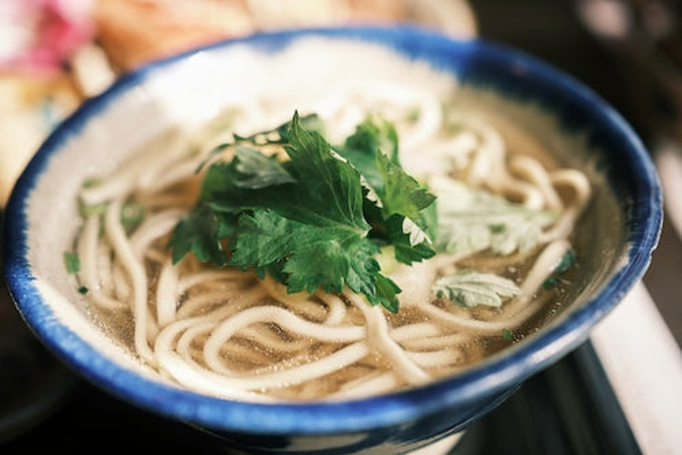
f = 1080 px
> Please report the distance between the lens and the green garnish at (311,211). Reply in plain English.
Depth: 0.298 meters.
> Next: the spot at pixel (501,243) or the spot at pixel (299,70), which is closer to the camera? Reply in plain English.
The spot at pixel (501,243) is closer to the camera.
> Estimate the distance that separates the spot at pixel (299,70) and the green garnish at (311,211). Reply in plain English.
Best guess: 0.113 meters.
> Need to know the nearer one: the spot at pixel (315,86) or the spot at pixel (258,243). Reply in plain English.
The spot at pixel (258,243) is in front.
